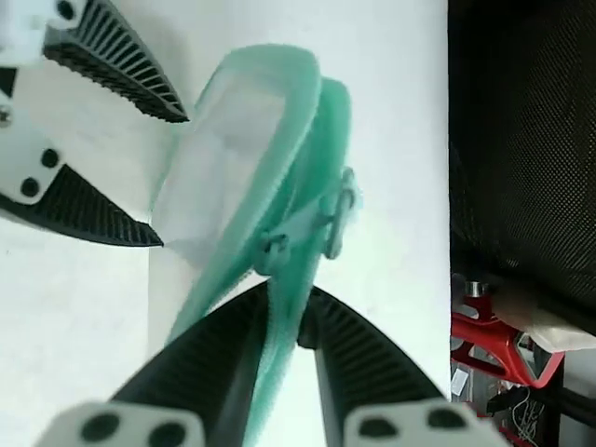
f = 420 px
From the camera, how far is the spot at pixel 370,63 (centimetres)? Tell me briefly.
The range from the camera to the spot at pixel 370,63 is 38.0 centimetres.
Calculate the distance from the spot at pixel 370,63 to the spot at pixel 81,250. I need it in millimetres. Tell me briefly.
Straight-line distance, the spot at pixel 370,63 to the spot at pixel 81,250: 281 millimetres.
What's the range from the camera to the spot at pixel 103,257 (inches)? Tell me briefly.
The distance from the camera to the spot at pixel 103,257 is 11.2 inches.
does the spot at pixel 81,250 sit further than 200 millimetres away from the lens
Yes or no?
yes
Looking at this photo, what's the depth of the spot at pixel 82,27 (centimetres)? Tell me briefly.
Relative to the camera, the spot at pixel 82,27 sits at a depth of 15.2 centimetres.
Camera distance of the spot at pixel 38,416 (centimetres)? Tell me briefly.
The spot at pixel 38,416 sits 27.8 centimetres from the camera.
